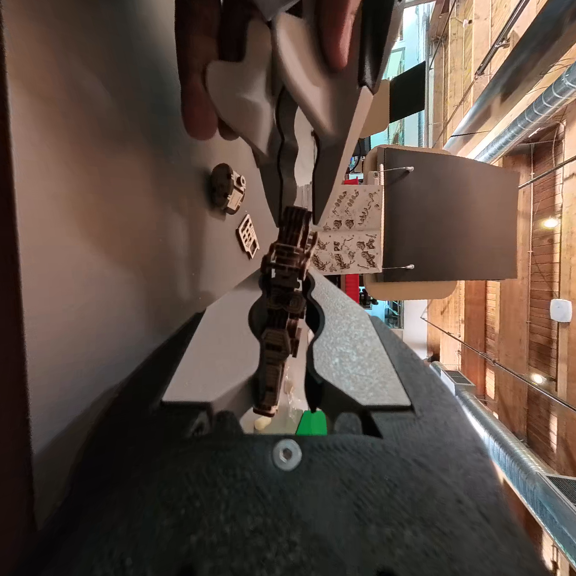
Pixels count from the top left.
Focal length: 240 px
How far away does the grey table at (93, 218) sit from the point where this was shot? Answer in mm. A rough figure will do. Answer: 88 millimetres
Between the spot at (307, 48) and the instruction sheet at (349, 237), which is nearer the lens? Answer: The spot at (307, 48)
Which is closer to where the photo was taken from, the spot at (264, 84) or the spot at (497, 155)? Answer: The spot at (264, 84)
Work out whether the spot at (334, 232) or the spot at (387, 58) is the more distant one. Answer: The spot at (334, 232)
What's the length of the vector from the spot at (387, 58) to the spot at (334, 232)? Answer in mm. A rough figure will do. Answer: 376 millimetres
